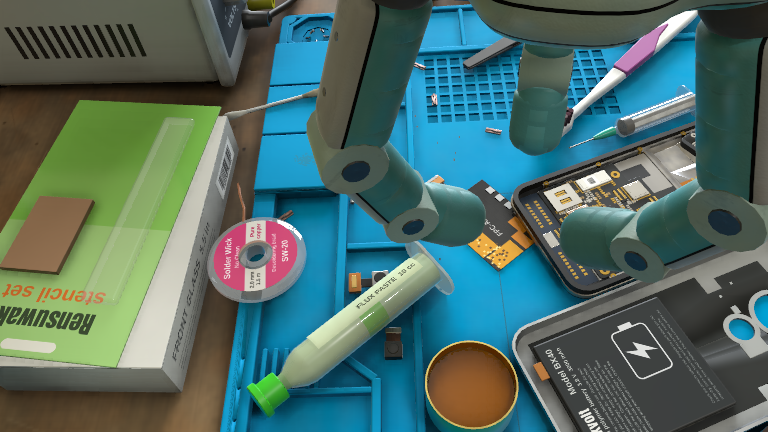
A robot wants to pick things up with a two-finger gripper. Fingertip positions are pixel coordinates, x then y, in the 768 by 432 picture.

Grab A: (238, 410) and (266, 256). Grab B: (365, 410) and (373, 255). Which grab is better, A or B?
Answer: B

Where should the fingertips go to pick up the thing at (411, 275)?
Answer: [[325, 313], [381, 366]]

